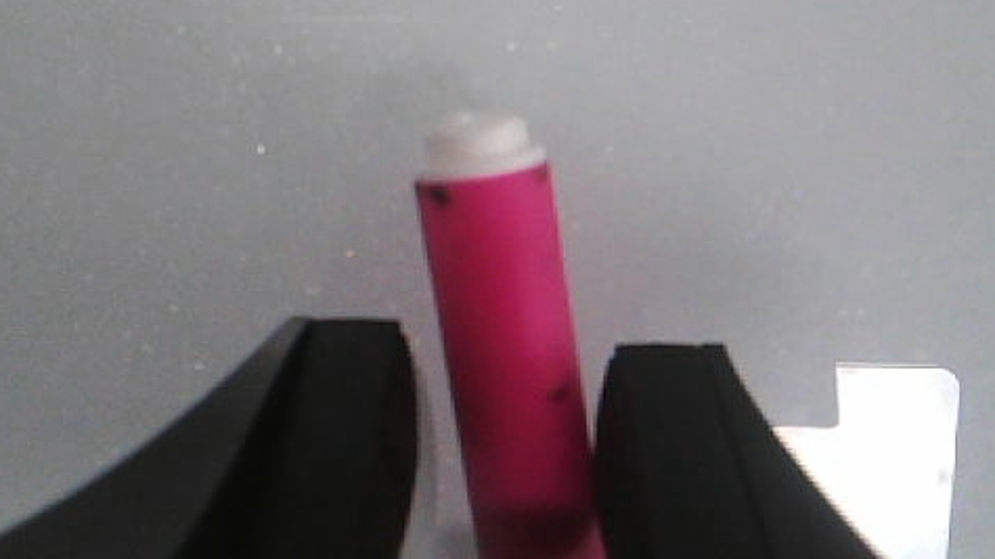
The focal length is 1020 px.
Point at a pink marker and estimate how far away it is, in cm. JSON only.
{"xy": [487, 197], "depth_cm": 10.5}
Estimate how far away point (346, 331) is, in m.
0.109
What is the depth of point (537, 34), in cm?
12.5
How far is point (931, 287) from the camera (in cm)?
13.2
